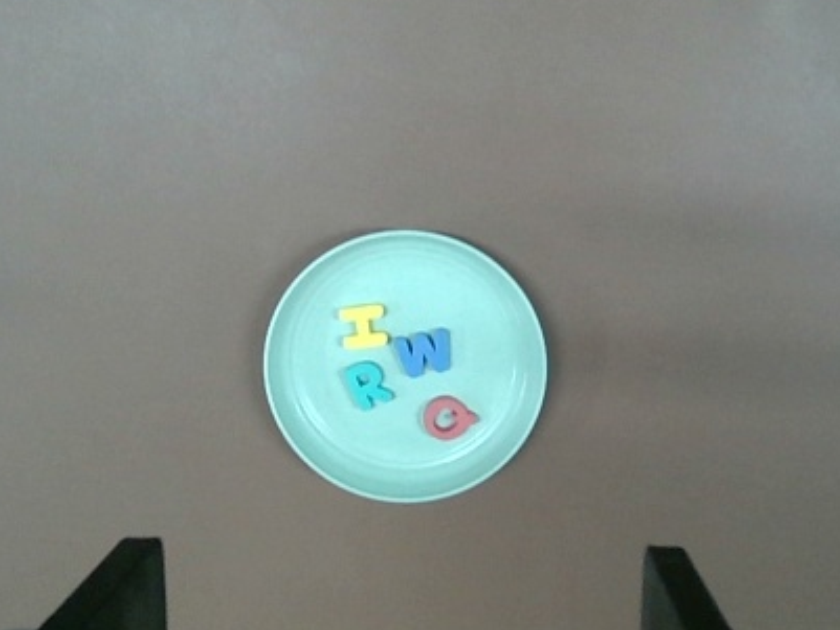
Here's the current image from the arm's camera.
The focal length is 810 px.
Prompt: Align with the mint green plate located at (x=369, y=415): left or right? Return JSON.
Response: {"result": "left"}

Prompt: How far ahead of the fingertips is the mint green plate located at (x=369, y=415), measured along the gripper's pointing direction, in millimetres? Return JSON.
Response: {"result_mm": 427}

